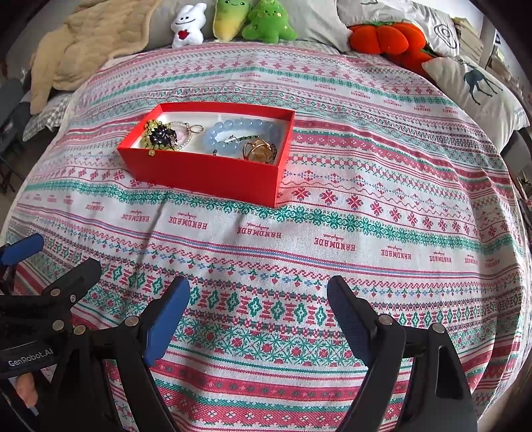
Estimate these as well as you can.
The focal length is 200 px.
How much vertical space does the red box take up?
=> approximately 4.8 centimeters
